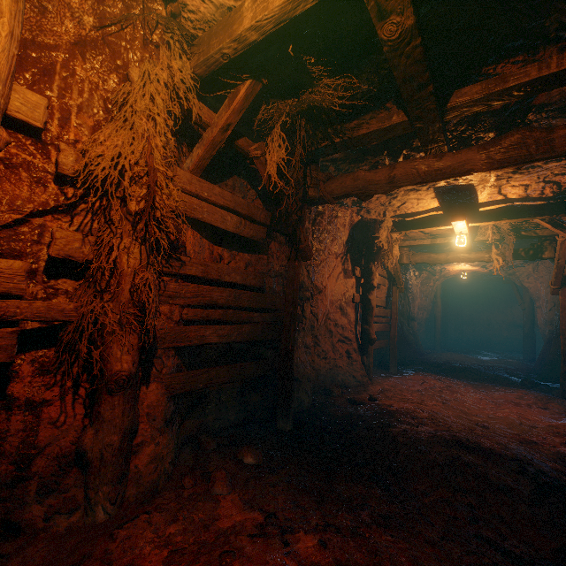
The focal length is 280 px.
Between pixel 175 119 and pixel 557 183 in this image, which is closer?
pixel 175 119

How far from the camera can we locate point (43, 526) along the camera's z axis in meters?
2.19

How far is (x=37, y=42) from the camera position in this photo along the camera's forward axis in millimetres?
2256

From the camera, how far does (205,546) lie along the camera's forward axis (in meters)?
2.07

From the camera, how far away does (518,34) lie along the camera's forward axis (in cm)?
269

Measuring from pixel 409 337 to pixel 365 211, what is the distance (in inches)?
293

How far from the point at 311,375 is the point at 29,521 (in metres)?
4.96

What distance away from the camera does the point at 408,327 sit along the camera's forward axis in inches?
497

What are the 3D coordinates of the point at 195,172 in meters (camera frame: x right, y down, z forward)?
(-1.07, -1.34, 3.45)

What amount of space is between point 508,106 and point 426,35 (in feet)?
5.23

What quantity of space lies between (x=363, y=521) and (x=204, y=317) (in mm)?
2587

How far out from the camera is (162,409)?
294cm

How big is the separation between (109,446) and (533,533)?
3866 millimetres

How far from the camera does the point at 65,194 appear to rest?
2477mm

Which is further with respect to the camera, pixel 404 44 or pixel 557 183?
pixel 557 183

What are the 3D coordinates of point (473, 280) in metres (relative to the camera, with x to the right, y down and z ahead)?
(12.40, -0.14, 18.41)

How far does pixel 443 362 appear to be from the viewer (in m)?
11.7

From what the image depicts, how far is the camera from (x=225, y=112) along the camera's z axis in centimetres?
311

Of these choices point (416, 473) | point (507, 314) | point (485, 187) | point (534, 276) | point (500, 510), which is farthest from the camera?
point (507, 314)

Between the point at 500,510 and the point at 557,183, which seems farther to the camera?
the point at 557,183

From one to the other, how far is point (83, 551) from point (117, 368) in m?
1.23

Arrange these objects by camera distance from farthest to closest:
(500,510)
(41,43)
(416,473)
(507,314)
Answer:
1. (507,314)
2. (416,473)
3. (500,510)
4. (41,43)

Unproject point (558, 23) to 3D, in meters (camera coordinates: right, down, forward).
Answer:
(2.50, -2.36, 2.57)
